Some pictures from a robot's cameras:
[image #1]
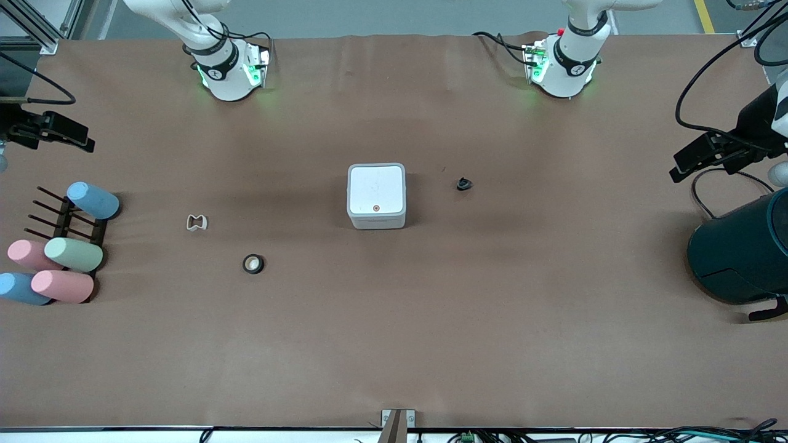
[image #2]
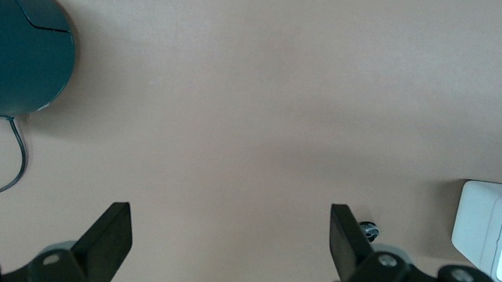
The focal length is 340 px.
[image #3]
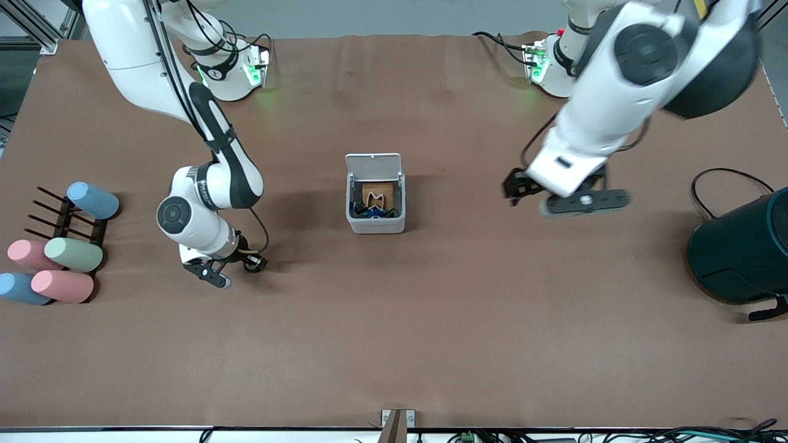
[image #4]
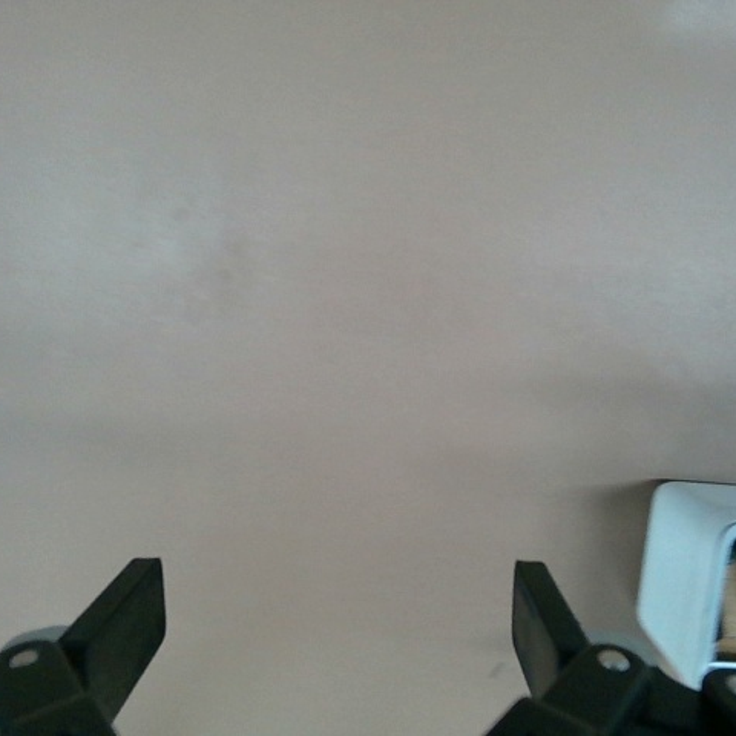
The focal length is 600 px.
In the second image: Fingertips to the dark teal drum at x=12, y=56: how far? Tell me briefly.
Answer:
Looks like 0.425 m.
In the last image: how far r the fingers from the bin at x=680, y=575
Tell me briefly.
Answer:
0.398 m in a straight line.
